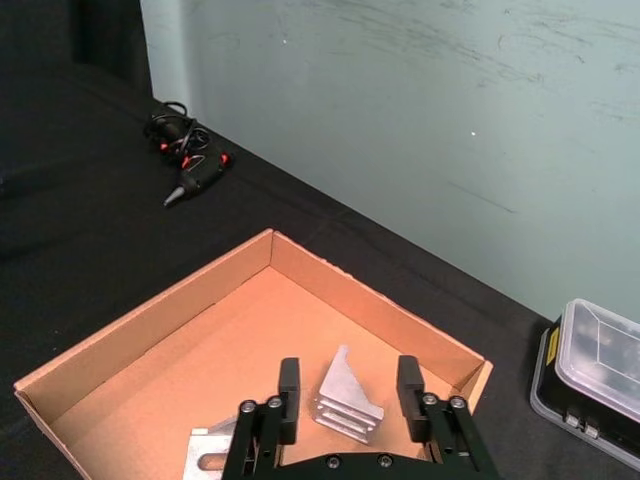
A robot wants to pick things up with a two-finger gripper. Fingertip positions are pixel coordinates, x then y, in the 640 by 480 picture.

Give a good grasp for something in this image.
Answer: [[291, 428], [365, 386]]

